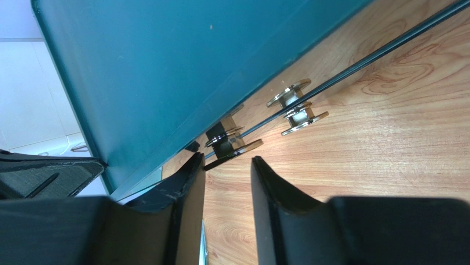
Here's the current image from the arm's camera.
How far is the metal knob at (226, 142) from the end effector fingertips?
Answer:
About 0.026 m from the metal knob at (226, 142).
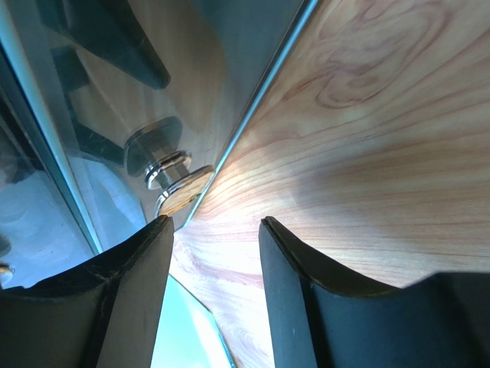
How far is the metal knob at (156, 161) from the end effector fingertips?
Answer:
About 0.038 m from the metal knob at (156, 161).
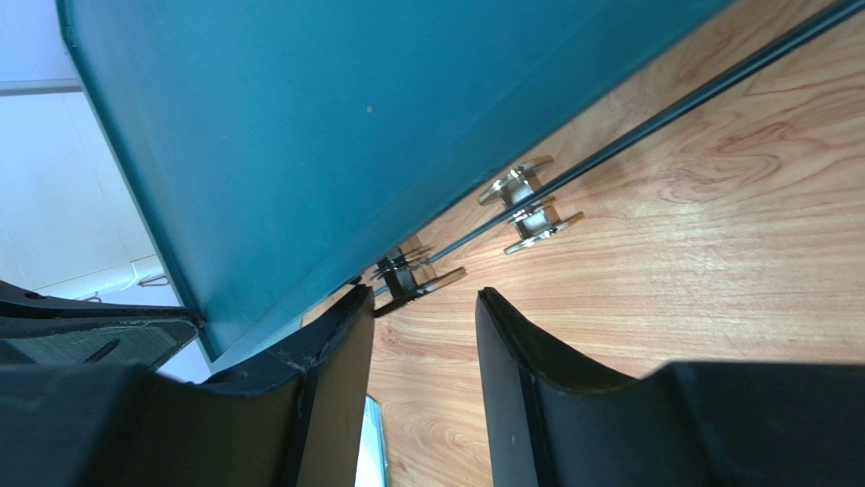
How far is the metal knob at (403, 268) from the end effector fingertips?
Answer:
About 0.017 m from the metal knob at (403, 268).
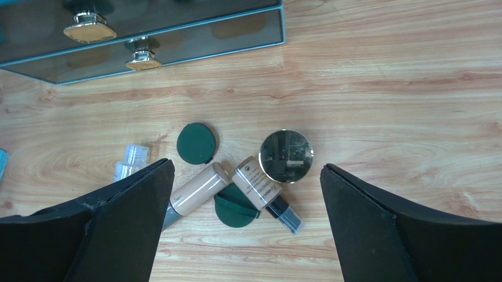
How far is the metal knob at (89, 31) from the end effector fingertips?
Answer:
About 0.183 m from the metal knob at (89, 31).
